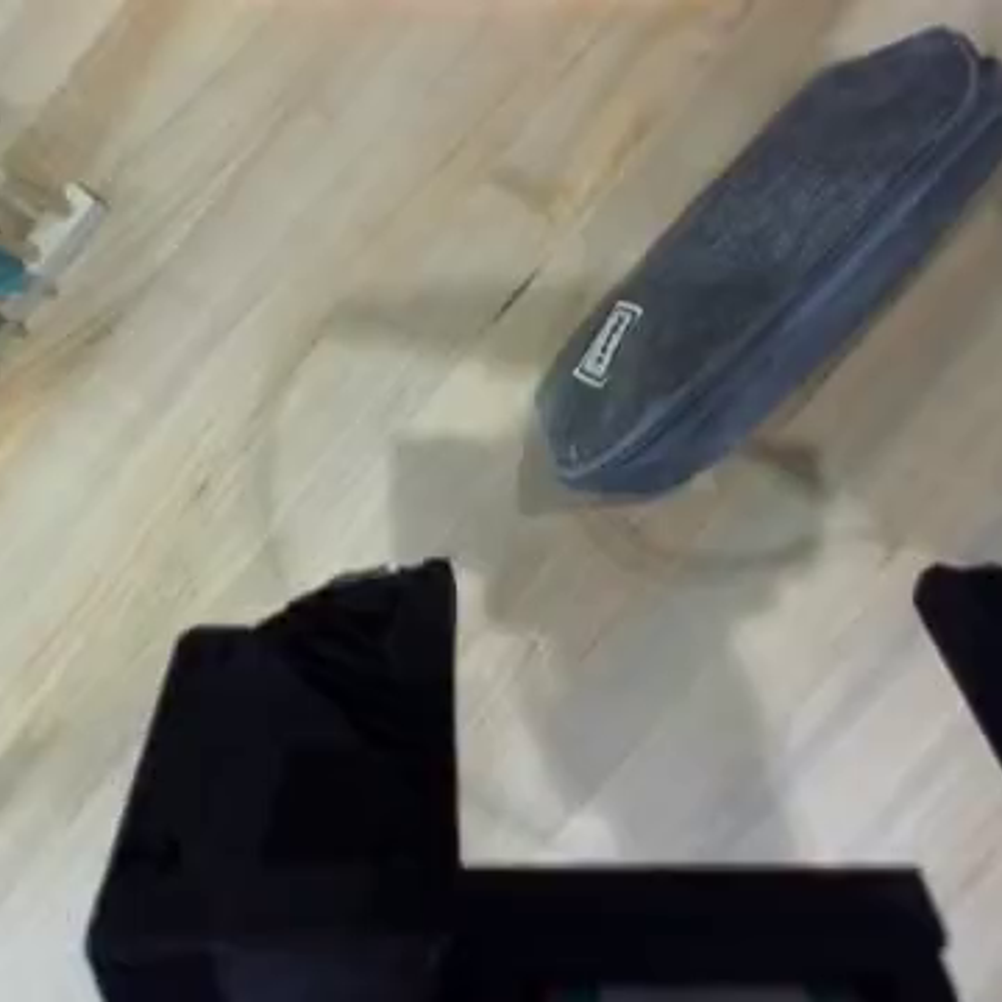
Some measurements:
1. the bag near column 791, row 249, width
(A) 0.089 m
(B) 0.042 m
A
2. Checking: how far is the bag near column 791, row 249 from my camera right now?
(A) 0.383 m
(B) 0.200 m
A
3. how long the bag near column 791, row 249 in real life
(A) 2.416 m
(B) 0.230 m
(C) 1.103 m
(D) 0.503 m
B
